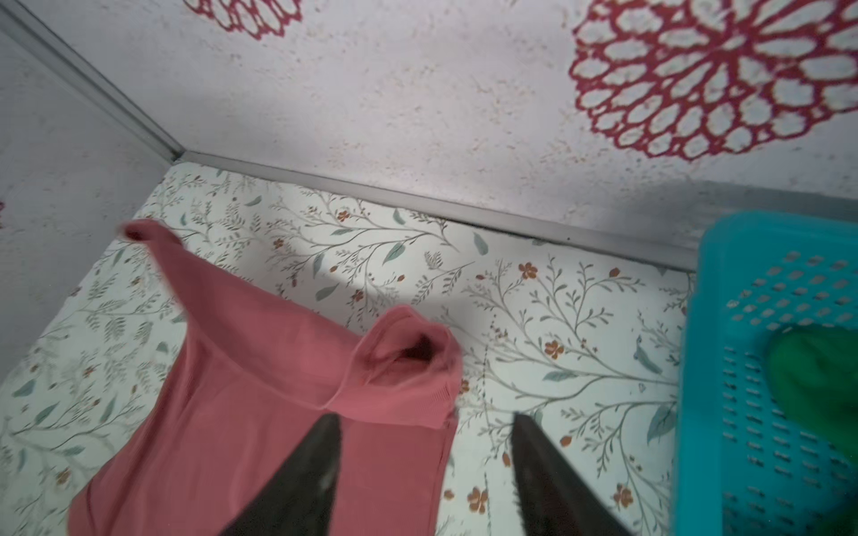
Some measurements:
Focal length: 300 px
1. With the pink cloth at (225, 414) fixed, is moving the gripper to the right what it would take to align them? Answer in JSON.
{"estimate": false}
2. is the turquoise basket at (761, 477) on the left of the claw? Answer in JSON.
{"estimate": false}
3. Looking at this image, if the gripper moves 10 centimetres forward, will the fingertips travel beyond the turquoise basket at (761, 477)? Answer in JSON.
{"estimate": true}
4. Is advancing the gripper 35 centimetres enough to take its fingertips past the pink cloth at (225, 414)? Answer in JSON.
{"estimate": true}
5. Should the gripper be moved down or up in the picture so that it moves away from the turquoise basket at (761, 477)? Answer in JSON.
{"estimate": "up"}
